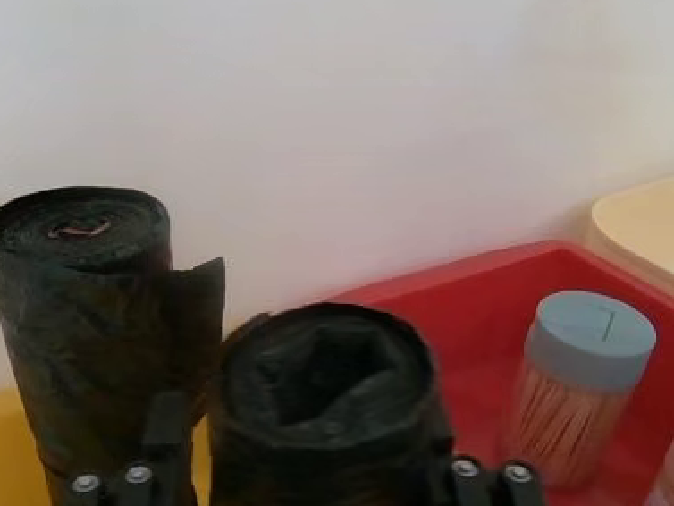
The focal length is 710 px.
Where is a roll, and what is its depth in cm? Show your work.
Position in the image: (322, 390)
Opposite edges: (211, 438), (433, 433)
Size in the image = sqrt((433 - 211)**2 + (438 - 433)**2) = 222 px
Real size ~ 4.7 cm
Distance from the camera = focal length * real size / size in the image = 710 * 4.7 / 222 = 15.0 cm
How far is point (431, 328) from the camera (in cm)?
38.0
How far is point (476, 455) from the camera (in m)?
0.359
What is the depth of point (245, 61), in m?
0.259
